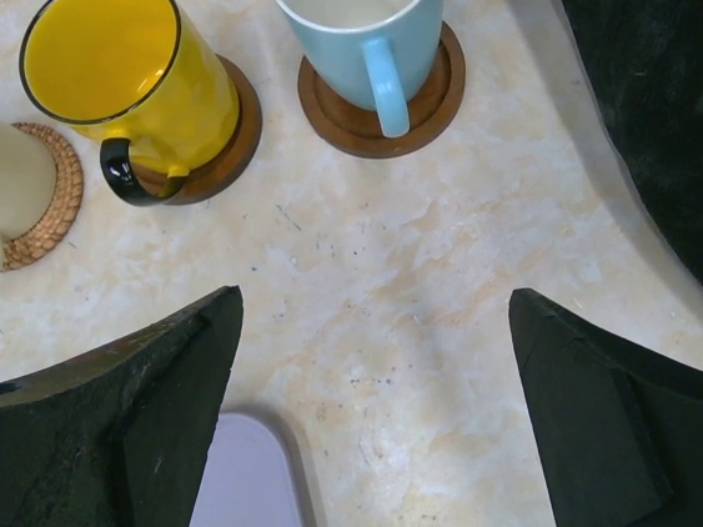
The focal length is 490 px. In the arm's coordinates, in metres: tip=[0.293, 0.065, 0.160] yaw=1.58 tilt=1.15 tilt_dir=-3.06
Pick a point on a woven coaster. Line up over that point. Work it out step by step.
Woven coaster: at (31, 246)
Going straight down, the gripper lands at: (417, 333)
Gap right in the image ≈ -0.258 m
Gap up in the image ≈ 0.056 m
Image right, in the arm's axes = (cos(yaw), sin(yaw)) = (cos(1.58), sin(1.58)) = (-0.009, 1.000)
Image up, in the arm's axes = (-sin(yaw), cos(yaw)) = (-1.000, -0.009)
Move = gap right * image right + gap up * image up = -0.258 * (-0.009, 1.000) + 0.056 * (-1.000, -0.009) = (-0.054, -0.259) m
Goal = tip + move = (0.293, 0.065) + (-0.054, -0.259) = (0.239, -0.194) m
Length of the move = sqrt((-0.054)^2 + (-0.259)^2) = 0.265 m
Lined up already (within 0.02 m)? 0.265 >= 0.02, so no
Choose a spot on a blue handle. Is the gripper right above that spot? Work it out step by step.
Blue handle: at (381, 66)
Going straight down, the gripper lands at: (417, 333)
Gap right in the image ≈ -0.005 m
Gap up in the image ≈ 0.105 m
Image right, in the arm's axes = (cos(yaw), sin(yaw)) = (cos(1.58), sin(1.58)) = (-0.009, 1.000)
Image up, in the arm's axes = (-sin(yaw), cos(yaw)) = (-1.000, -0.009)
Move = gap right * image right + gap up * image up = -0.005 * (-0.009, 1.000) + 0.105 * (-1.000, -0.009) = (-0.105, -0.006) m
Goal = tip + move = (0.293, 0.065) + (-0.105, -0.006) = (0.188, 0.059) m
Length of the move = sqrt((-0.105)^2 + (-0.006)^2) = 0.105 m
Lined up (within 0.02 m)? 0.105 >= 0.02, so no
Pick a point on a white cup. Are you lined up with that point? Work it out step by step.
White cup: at (20, 160)
Going straight down, the gripper lands at: (417, 333)
Gap right in the image ≈ -0.248 m
Gap up in the image ≈ 0.104 m
Image right, in the arm's axes = (cos(yaw), sin(yaw)) = (cos(1.58), sin(1.58)) = (-0.009, 1.000)
Image up, in the arm's axes = (-sin(yaw), cos(yaw)) = (-1.000, -0.009)
Move = gap right * image right + gap up * image up = -0.248 * (-0.009, 1.000) + 0.104 * (-1.000, -0.009) = (-0.102, -0.249) m
Goal = tip + move = (0.293, 0.065) + (-0.102, -0.249) = (0.191, -0.184) m
Length of the move = sqrt((-0.102)^2 + (-0.249)^2) = 0.269 m
Lined up (within 0.02 m)? 0.269 >= 0.02, so no
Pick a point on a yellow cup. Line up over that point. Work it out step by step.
Yellow cup: at (117, 65)
Going straight down, the gripper lands at: (417, 333)
Gap right in the image ≈ -0.178 m
Gap up in the image ≈ 0.157 m
Image right, in the arm's axes = (cos(yaw), sin(yaw)) = (cos(1.58), sin(1.58)) = (-0.009, 1.000)
Image up, in the arm's axes = (-sin(yaw), cos(yaw)) = (-1.000, -0.009)
Move = gap right * image right + gap up * image up = -0.178 * (-0.009, 1.000) + 0.157 * (-1.000, -0.009) = (-0.155, -0.179) m
Goal = tip + move = (0.293, 0.065) + (-0.155, -0.179) = (0.138, -0.114) m
Length of the move = sqrt((-0.155)^2 + (-0.179)^2) = 0.237 m
Lined up already (within 0.02 m)? 0.237 >= 0.02, so no
